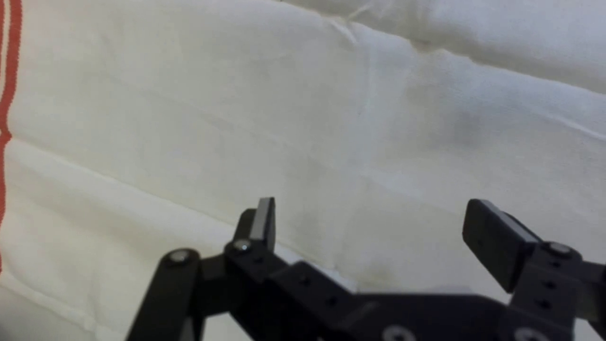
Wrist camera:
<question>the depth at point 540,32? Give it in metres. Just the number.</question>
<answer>0.169</answer>
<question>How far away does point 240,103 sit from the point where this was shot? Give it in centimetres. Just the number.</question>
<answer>21.1</answer>
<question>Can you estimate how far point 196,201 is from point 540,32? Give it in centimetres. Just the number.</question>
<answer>21.7</answer>
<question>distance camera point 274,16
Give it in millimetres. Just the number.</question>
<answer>196</answer>
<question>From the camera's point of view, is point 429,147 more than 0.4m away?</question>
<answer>no</answer>
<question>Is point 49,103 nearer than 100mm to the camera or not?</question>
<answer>no</answer>
